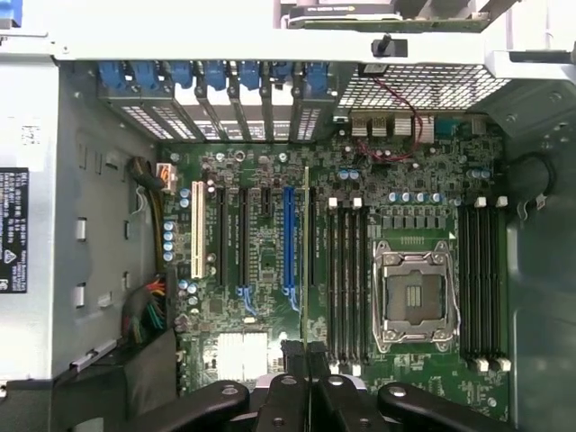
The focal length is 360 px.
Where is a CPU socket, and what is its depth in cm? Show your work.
Location: (415, 306)
Opposite edges: (414, 252), (416, 342)
Size in pixels = √((416 - 414)² + (342 - 252)²) = 90 px
Actual size ≈ 8.3 cm
Distance from the camera = focal length · actual size / size in pixels = 360 · 8.3 / 90 = 33.2 cm
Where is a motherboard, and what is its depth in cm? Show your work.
Location: (330, 242)
Opposite edges: (178, 276), (504, 268)
Size in pixels = √((504 - 178)² + (276 - 268)²) = 326 px
Actual size ≈ 30.5 cm
Distance from the camera = focal length · actual size / size in pixels = 360 · 30.5 / 326 = 33.7 cm
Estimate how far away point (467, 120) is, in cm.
31.8
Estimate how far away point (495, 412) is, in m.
0.329
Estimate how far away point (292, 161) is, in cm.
33.3
